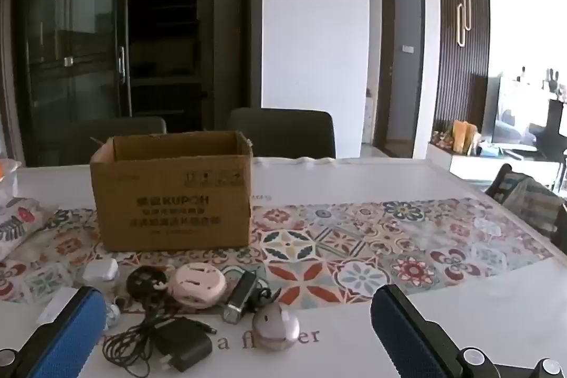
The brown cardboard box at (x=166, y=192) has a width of 226 mm.
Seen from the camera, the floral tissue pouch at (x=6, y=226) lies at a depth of 451 mm.
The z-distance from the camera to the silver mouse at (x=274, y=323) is 322 mm.
